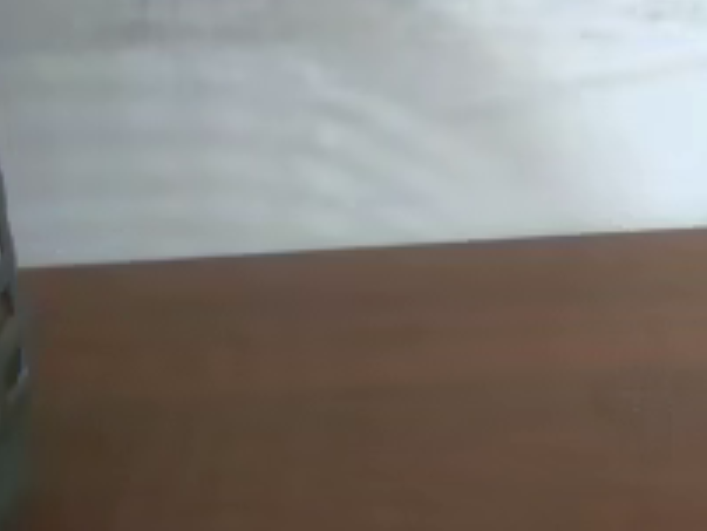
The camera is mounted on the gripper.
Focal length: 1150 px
how far point (575, 269) from point (462, 103)
(Unit: centimeters)
Answer: About 10.4 cm.
nearer the camera? point (255, 406) or point (575, 269)
Answer: Point (255, 406), I think.
Please give distance of point (318, 416) from point (205, 342). (Unit: centimeters)
Answer: roughly 9.4 cm
How far off is point (205, 342) from whoever took this picture in centimeters?
Answer: Roughly 55.2 cm.
